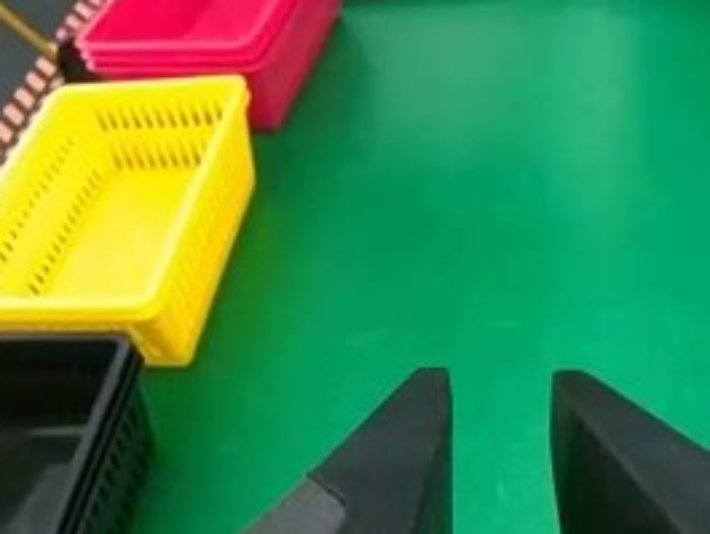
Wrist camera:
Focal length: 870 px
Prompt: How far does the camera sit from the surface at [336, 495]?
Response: 2.9 in

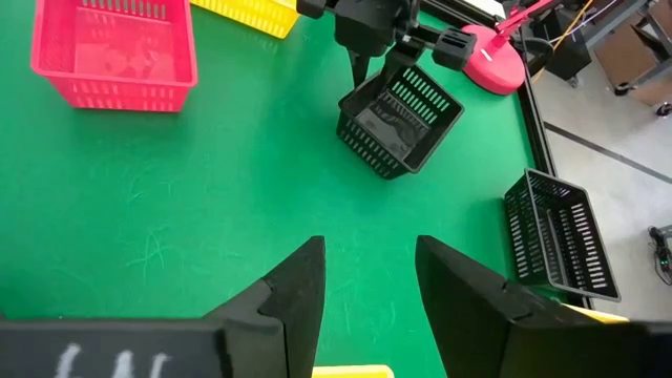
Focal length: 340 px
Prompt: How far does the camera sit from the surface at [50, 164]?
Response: 10.7 in

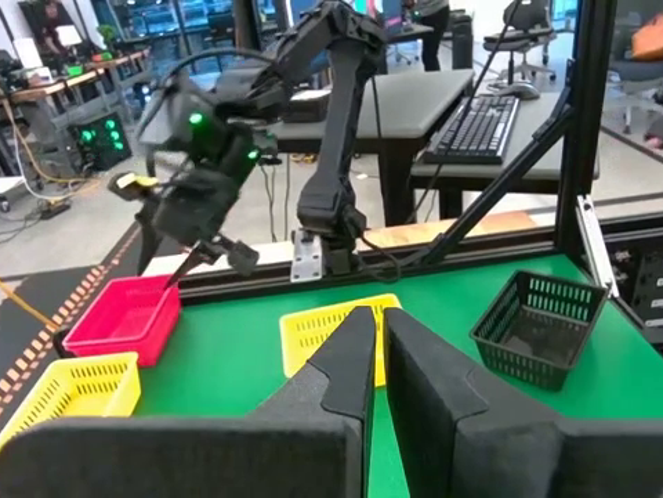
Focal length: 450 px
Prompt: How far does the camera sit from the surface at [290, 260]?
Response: 30.9 in

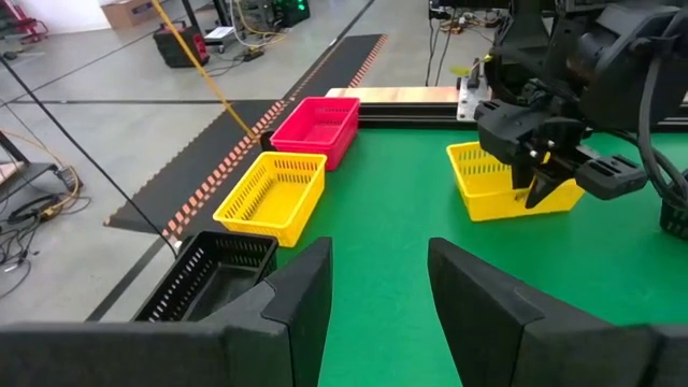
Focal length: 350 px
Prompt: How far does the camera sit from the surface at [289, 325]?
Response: 2.5 in

